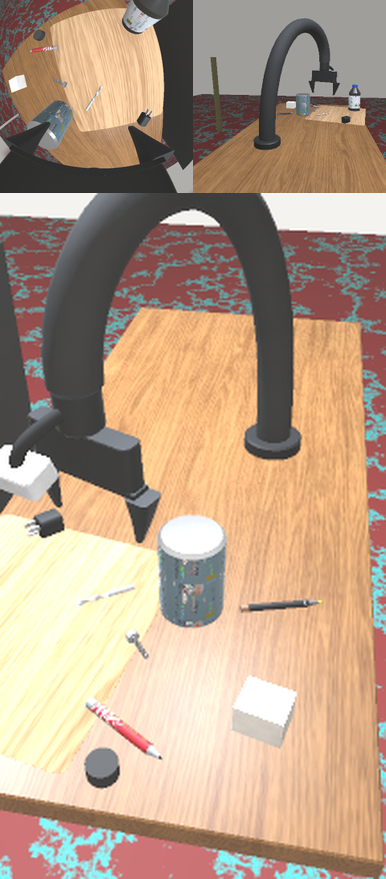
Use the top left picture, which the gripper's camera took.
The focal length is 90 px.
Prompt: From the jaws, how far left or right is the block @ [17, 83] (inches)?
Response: 8.4 inches to the left

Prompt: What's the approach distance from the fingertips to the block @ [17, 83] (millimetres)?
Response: 82 millimetres

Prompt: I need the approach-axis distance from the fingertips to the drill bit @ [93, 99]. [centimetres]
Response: 10.6 centimetres

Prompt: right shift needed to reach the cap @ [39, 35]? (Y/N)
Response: N

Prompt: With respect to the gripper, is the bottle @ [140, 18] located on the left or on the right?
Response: right

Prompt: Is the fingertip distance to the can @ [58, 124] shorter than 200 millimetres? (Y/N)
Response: Y

